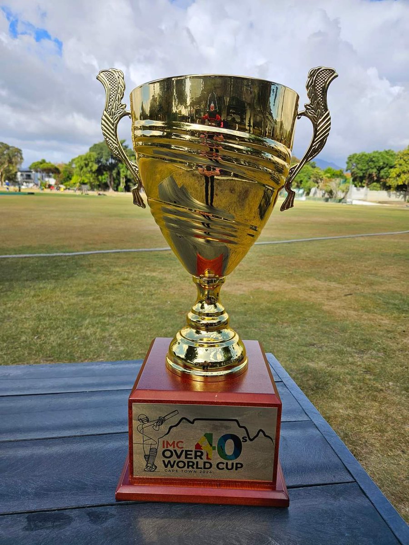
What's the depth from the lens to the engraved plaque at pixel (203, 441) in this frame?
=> About 55.4 cm from the camera.
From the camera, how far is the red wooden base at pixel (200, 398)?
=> The red wooden base at pixel (200, 398) sits about 54.7 cm away.
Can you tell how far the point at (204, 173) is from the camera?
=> Around 54.0 cm.
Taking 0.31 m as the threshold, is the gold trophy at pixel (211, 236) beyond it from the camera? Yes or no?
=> Yes.
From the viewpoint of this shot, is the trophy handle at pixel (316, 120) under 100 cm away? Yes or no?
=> Yes.
